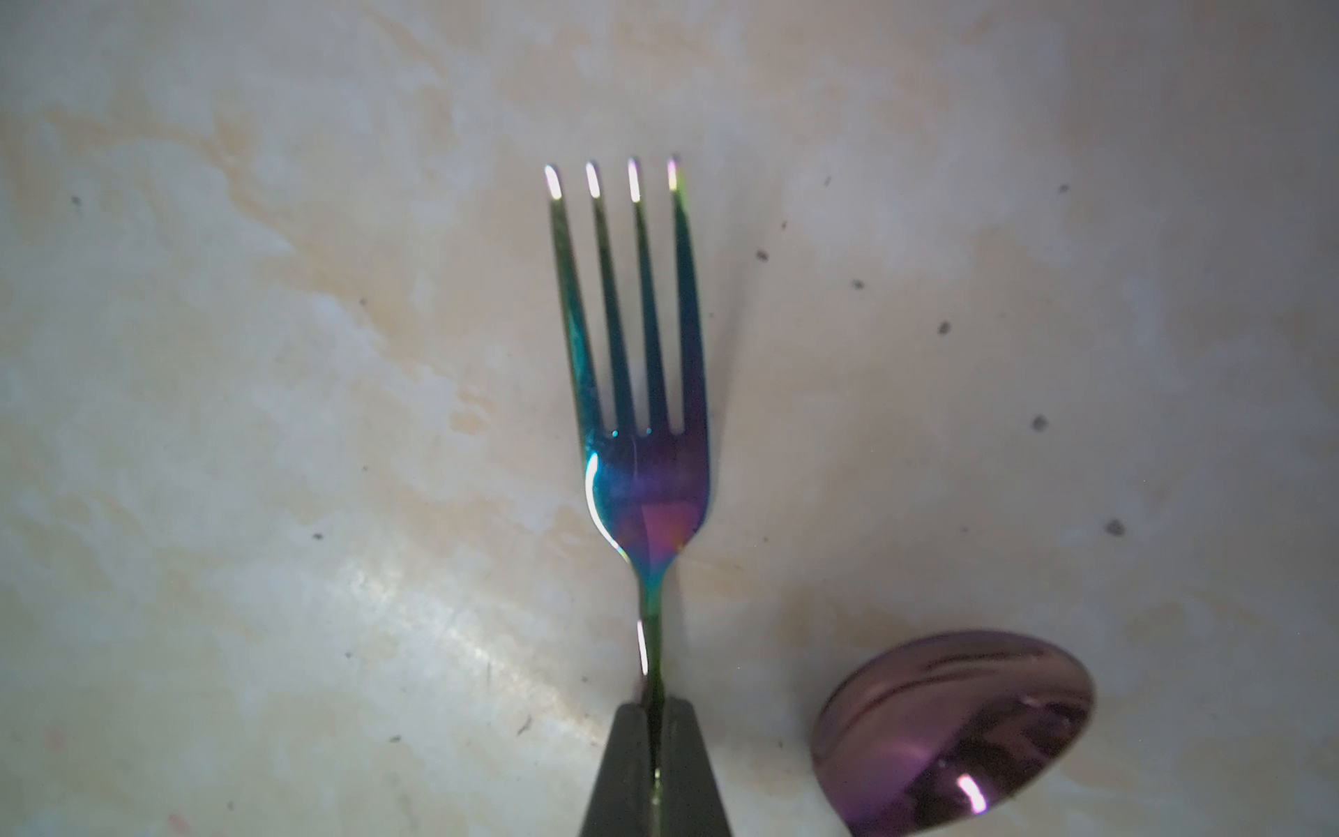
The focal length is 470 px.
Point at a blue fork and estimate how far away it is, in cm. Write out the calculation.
Location: (648, 475)
Opposite edges: (584, 469), (707, 454)
Size in pixels = √((707 - 584)² + (469 - 454)²) = 124 px
Real size ≈ 2.3 cm
Distance = focal length × real size / size in pixels = 470 × 2.3 / 124 = 8.7 cm
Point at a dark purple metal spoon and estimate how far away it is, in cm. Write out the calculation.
Location: (959, 713)
Opposite edges: (814, 765), (1092, 685)
Size in pixels = √((1092 - 814)² + (765 - 685)²) = 289 px
Real size ≈ 5.4 cm
Distance = focal length × real size / size in pixels = 470 × 5.4 / 289 = 8.8 cm
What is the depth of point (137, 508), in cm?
9.9
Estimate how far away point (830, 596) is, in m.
0.090
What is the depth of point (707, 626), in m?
0.092
